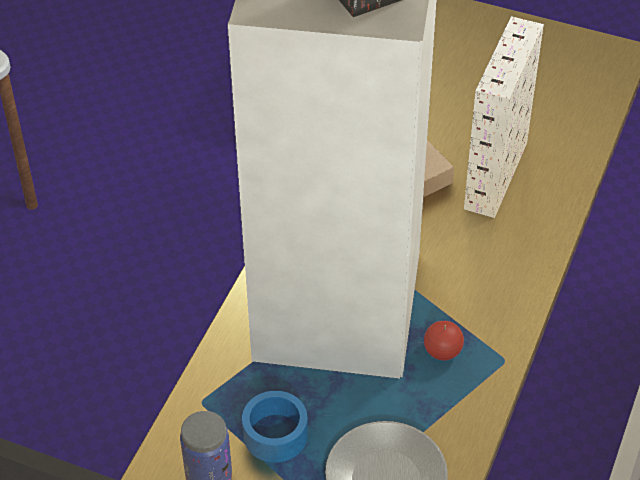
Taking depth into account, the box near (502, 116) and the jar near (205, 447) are 0.73 m apart.
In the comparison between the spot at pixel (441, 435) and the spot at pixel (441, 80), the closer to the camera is the spot at pixel (441, 435).
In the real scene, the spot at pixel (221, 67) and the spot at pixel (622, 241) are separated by 1.16 m, point to point.
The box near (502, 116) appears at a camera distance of 2.35 m.
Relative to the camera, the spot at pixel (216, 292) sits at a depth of 3.36 m.
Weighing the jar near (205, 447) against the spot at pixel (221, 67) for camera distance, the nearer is the jar near (205, 447).
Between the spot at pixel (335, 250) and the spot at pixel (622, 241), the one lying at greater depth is the spot at pixel (622, 241).
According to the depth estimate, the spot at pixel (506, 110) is 2.34 m from the camera.
